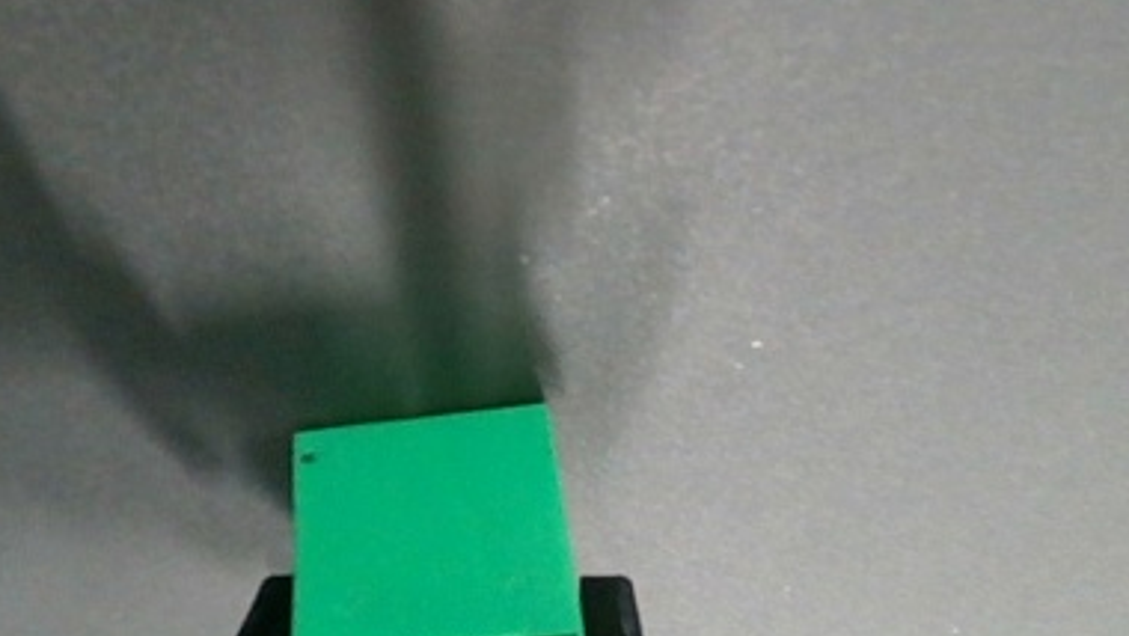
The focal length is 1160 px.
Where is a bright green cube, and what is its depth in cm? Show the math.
Pixel: (429, 583)
Opposite edges: (292, 610), (575, 577)
Size in the image = sqrt((575 - 292)**2 + (610 - 577)**2) = 285 px
Real size ~ 3.4 cm
Depth = focal length * real size / size in the image = 1160 * 3.4 / 285 = 13.8 cm
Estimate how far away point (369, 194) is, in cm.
12.4
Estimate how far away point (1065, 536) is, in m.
0.21
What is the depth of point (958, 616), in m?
0.23
